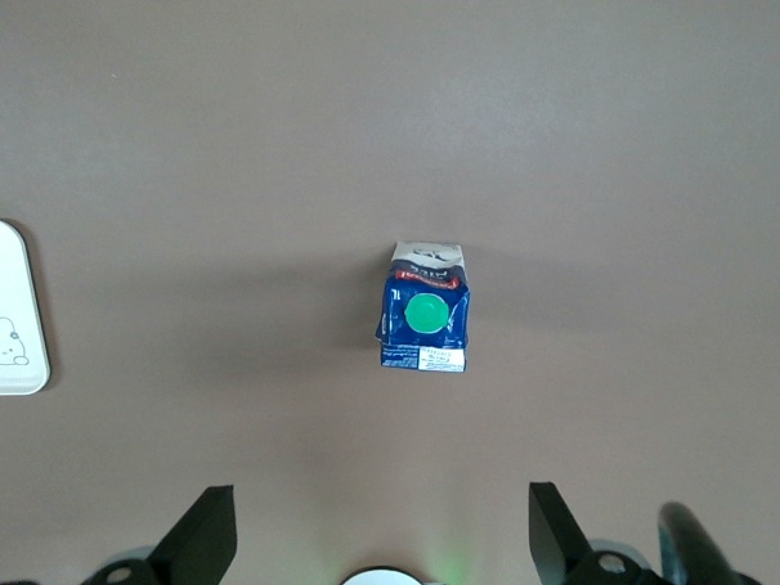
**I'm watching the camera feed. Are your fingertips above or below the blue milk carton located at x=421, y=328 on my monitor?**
Below.

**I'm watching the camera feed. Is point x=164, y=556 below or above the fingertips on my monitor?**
Below.

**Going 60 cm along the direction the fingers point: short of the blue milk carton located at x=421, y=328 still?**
No.

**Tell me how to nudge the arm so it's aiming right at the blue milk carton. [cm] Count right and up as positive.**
[1.9, 1.8]

